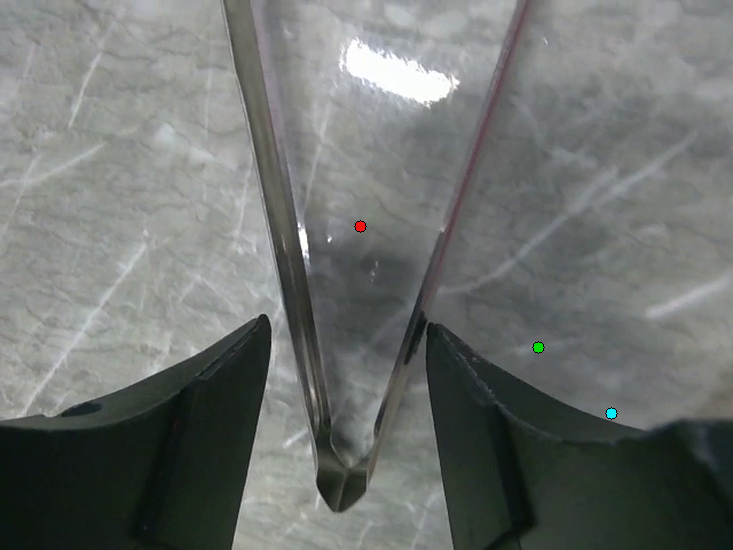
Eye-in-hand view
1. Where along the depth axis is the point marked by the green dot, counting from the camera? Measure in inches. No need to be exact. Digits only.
6
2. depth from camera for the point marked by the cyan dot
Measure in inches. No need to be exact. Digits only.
6
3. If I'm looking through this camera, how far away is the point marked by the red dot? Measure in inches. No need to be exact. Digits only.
6
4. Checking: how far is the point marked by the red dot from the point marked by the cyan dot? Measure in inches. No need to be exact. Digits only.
4
